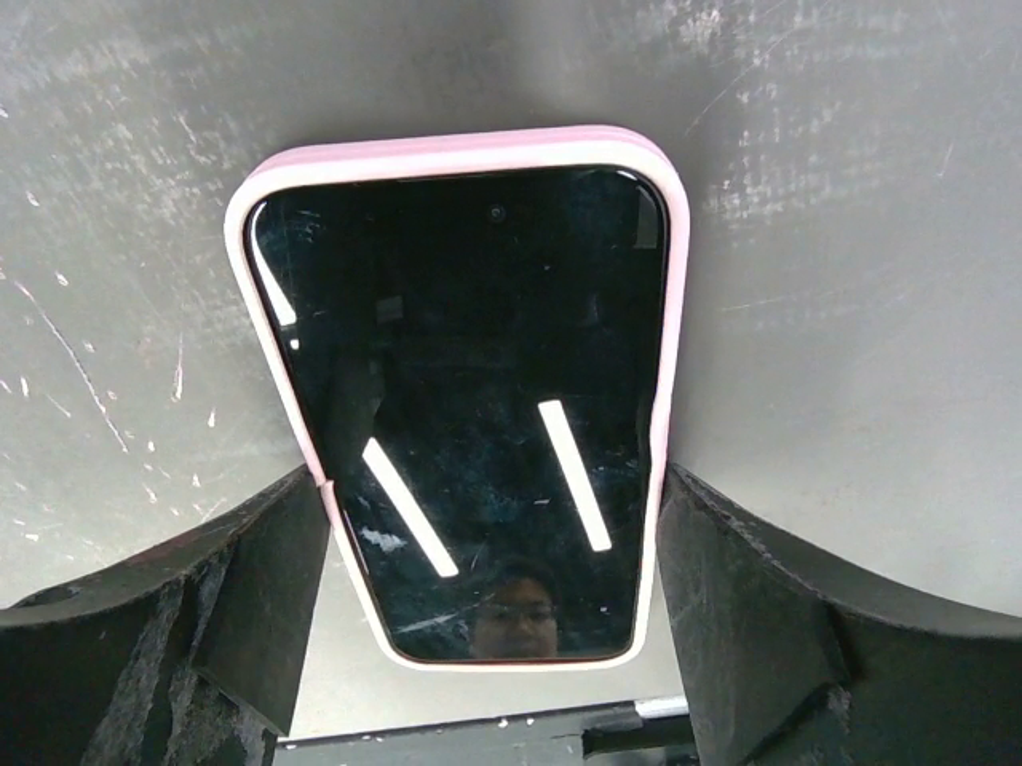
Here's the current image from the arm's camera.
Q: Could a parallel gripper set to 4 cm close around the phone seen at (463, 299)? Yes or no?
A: no
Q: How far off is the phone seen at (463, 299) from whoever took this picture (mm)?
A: 111 mm, roughly.
